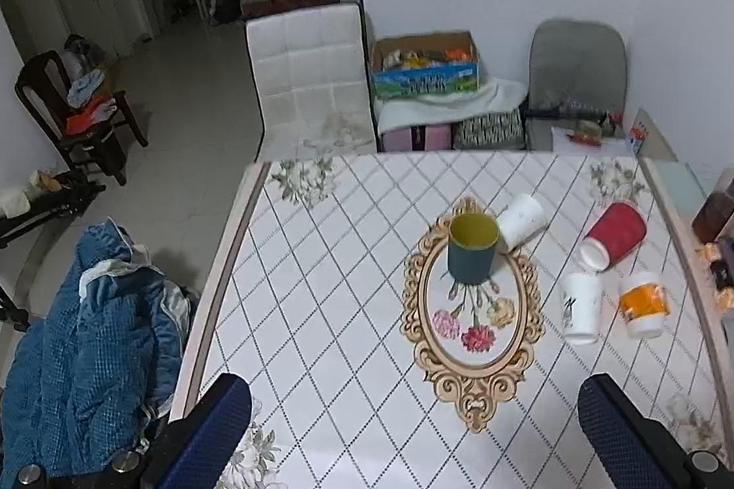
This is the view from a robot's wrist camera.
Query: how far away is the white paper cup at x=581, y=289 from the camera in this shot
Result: The depth is 21.0 inches.
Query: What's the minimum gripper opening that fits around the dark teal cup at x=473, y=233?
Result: 2.5 inches
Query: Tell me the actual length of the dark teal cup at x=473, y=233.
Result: It's 4.3 inches long.
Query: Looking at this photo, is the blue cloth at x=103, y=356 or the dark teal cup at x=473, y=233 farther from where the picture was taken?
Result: The blue cloth is farther.
